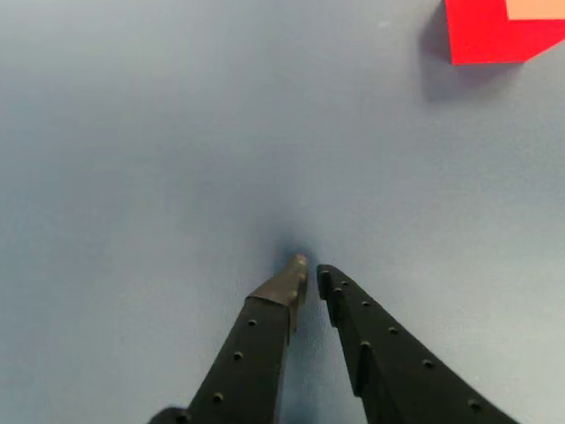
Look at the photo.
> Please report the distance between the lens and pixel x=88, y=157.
Approximately 13.4 cm.
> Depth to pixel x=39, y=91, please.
Roughly 13.3 cm.
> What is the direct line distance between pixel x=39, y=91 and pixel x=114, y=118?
Approximately 4.2 cm.
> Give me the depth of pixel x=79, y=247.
The camera is 13.5 cm from pixel x=79, y=247.
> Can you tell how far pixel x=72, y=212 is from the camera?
It's roughly 13.5 cm from the lens.
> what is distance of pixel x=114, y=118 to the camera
It's about 13.3 cm away.
